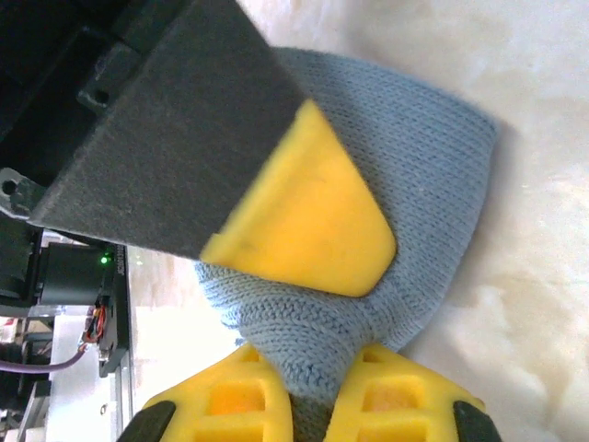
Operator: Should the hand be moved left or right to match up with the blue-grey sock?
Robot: Right.
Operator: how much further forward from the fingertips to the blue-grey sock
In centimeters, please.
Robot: 1.1 cm.
